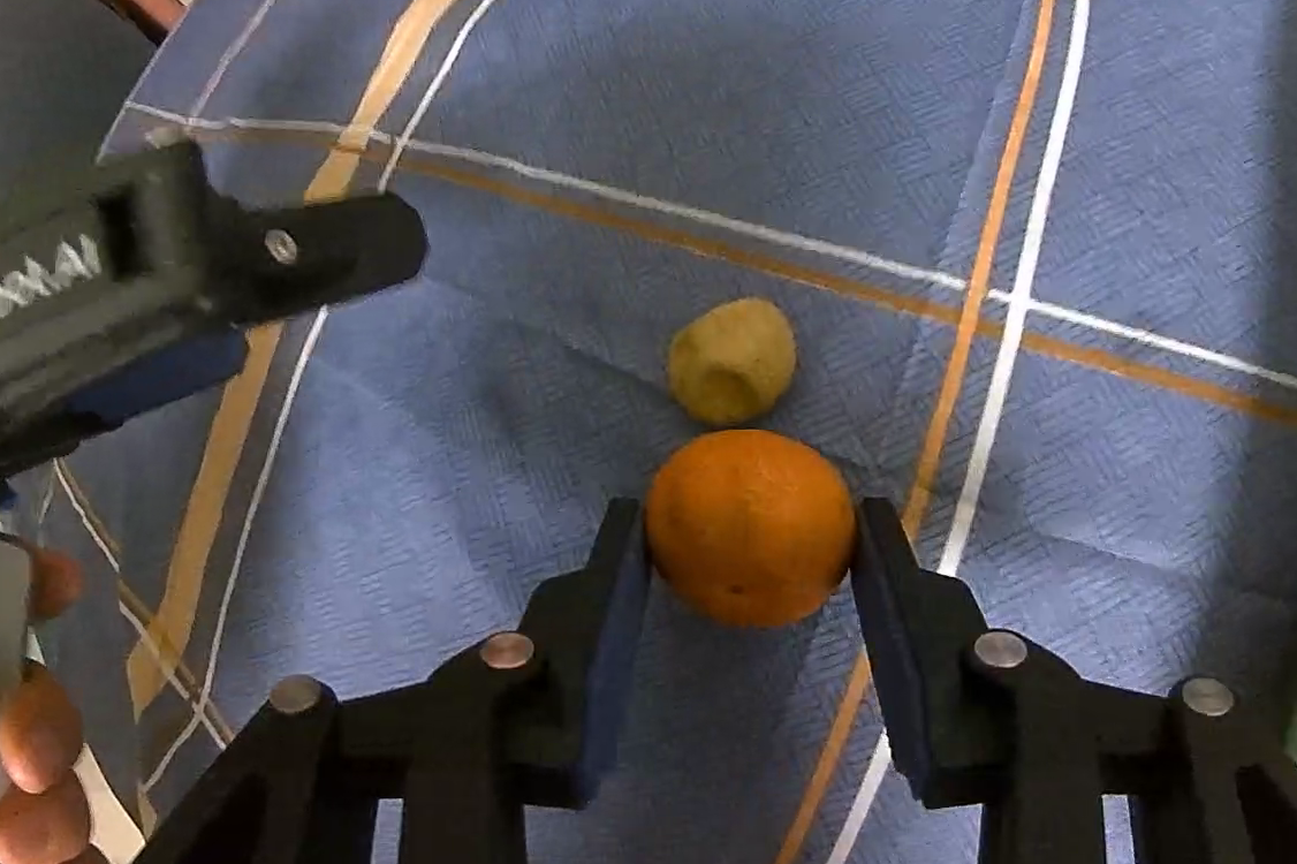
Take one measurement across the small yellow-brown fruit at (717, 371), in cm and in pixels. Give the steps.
True size ~ 2.7 cm
Opposite edges: (671, 395), (793, 334)
Apparent size = sqrt((793 - 671)**2 + (395 - 334)**2) = 136 px
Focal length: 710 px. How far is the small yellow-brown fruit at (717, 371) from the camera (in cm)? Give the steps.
Distance from the camera = focal length * true size / apparent size = 710 * 2.7 / 136 = 14.1 cm
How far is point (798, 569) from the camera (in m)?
0.107
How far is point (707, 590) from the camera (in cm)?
11.0
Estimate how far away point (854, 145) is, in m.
0.165
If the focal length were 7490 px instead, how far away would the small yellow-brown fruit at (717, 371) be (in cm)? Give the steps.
Distance from the camera = focal length * true size / apparent size = 7490 * 2.7 / 136 = 148.7 cm
